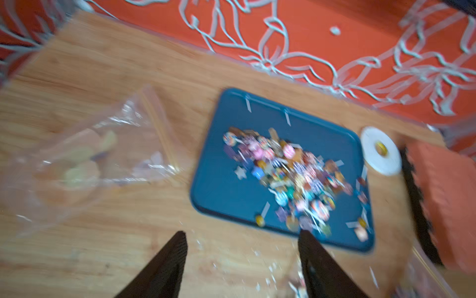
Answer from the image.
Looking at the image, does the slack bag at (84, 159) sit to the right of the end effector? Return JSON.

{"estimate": false}

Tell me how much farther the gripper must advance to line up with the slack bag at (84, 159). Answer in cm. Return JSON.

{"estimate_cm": 17.4}

